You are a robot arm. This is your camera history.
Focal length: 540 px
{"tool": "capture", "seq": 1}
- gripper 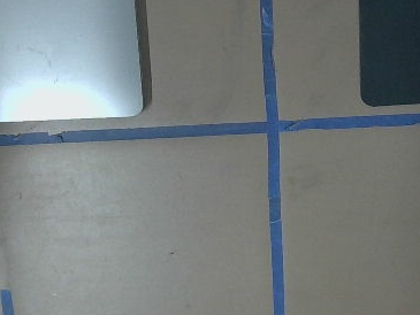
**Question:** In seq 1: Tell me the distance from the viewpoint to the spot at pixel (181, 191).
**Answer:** The depth is 18.5 inches.

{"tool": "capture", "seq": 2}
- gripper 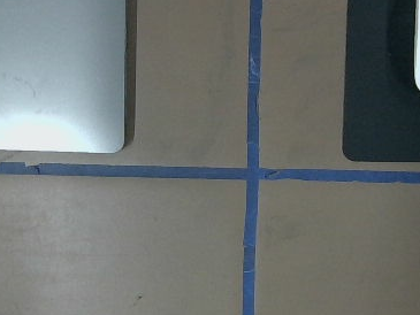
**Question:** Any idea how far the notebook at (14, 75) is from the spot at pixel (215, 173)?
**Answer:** 7.1 inches

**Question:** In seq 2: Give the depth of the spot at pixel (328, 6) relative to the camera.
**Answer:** I'd say 16.8 inches.

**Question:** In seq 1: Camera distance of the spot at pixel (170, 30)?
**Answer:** Approximately 17.2 inches.

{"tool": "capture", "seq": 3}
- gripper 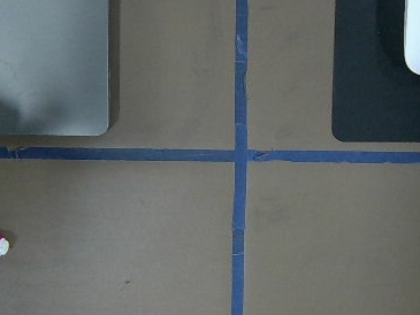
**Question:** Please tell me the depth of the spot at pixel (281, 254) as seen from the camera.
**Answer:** It's roughly 17.9 inches from the lens.

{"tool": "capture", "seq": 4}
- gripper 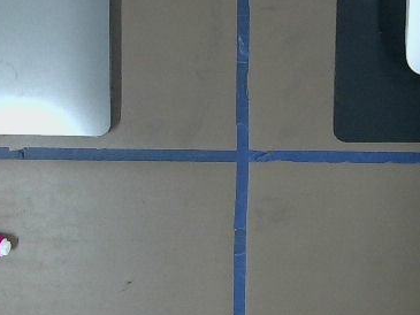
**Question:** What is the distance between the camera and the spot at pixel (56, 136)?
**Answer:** Depth: 17.5 inches.

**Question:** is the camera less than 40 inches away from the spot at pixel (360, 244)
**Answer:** yep

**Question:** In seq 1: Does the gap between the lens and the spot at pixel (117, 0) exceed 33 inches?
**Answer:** nope

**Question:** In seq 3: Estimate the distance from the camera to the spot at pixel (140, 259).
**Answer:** It's roughly 18.1 inches from the lens.

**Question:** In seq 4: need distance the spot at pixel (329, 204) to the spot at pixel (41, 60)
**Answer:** ~10.3 inches

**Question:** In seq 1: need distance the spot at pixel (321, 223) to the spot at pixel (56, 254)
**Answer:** It's about 9.4 inches.

